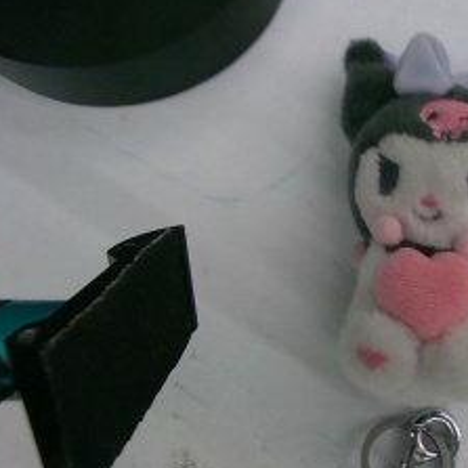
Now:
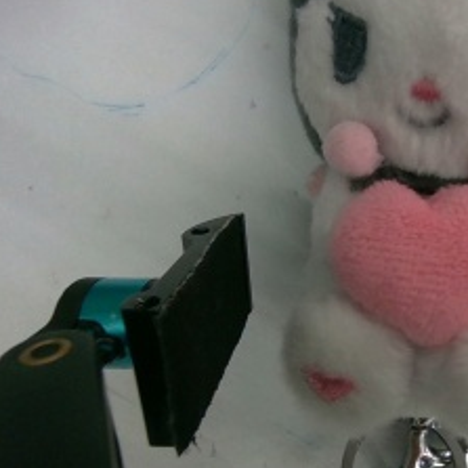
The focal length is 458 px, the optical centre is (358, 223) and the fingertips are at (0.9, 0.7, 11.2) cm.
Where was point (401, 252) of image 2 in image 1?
[416, 282]
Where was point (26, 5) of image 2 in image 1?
[168, 133]
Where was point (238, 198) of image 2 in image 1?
[295, 262]
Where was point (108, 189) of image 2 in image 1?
[208, 253]
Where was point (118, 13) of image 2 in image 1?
[229, 141]
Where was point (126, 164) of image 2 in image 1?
[222, 237]
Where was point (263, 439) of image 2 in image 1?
[302, 439]
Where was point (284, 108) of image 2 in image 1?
[333, 206]
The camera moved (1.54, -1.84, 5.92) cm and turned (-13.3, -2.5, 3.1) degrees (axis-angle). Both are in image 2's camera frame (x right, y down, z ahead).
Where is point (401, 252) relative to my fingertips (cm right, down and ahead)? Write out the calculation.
Same point in image 1: (416, 282)
Lens distortion: small
Without the rotation = (416, 282) rotated by (13.3, 2.5, -3.1) degrees = (437, 171)
Parallax in y = 171 - 252 = -81 px
Pixels from centre = 171 - 223 = -52 px
Depth = (focal length * move down - pixels from centre * move ahead) / parallax = (458 * (-1.84) - (-52) * 5.92) / (-81) = (-842.72 - (-307.84)) / (-81) = -534.88 / (-81) = 6.6 cm
Right of the camera = (x - centre x) * depth / focal length = (401 - 358) * 6.6 / 458 = 0.6 cm
Down from the camera = (y - centre y) * depth / focal length = (252 - 223) * 6.6 / 458 = 0.4 cm
From the fingertips = (right, down, depth) - fingertips = (0.6, 0.4, 6.6) - (0.9, 0.7, 11.2) = (-0.3, -0.3, -4.6) cm
Would the fingertips close on that exact spot? maybe
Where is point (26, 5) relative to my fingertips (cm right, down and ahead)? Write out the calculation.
Same point in image 1: (168, 133)
Lens distortion: small
Without the rotation = (168, 133) rotated by (13.3, 2.5, -3.1) degrees = (170, 29)
Parallax in x = 170 - 26 = 144 px
Pixels from centre = 170 - 358 = -188 px
Depth = (focal length * move right - pixels from centre * move ahead) / parallax = (458 * 1.54 - (-188) * 5.92) / 144 = (705.32 - (-1112.96)) / 144 = 1818.28 / 144 = 12.6 cm
Right of the camera: about -9.3 cm
Down from the camera: about -6.1 cm
From the fingertips = (right, down, depth) - fingertips = (-9.3, -6.1, 12.6) - (0.9, 0.7, 11.2) = (-10.2, -6.8, 1.4) cm
Would the fingertips close on that exact spot? no
